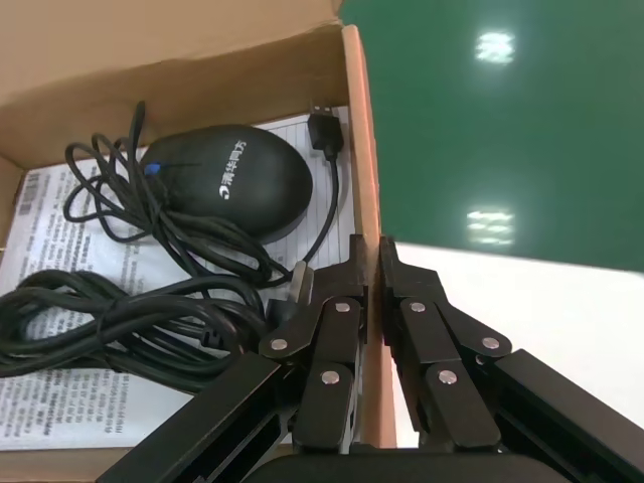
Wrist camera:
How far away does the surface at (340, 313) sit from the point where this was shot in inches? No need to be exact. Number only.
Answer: 4
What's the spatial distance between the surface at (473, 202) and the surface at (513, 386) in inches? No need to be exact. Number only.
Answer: 13
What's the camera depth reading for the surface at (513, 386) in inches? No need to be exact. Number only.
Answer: 3
